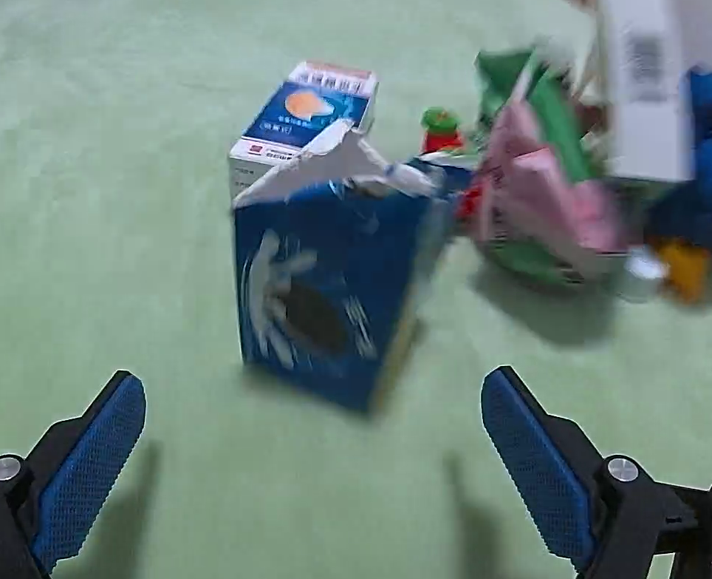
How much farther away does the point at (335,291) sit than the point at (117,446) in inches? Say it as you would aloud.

One inch.

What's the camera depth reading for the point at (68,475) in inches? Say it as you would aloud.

Three inches.

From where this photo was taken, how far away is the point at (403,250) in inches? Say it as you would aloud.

Four inches.

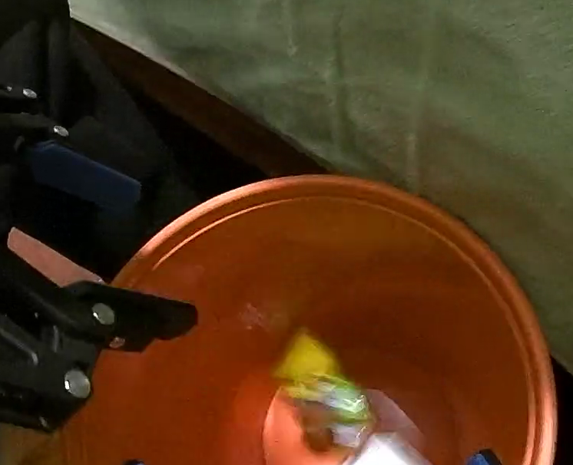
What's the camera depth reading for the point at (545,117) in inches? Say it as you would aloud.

Four inches.

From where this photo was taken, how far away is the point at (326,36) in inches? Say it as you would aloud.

Six inches.

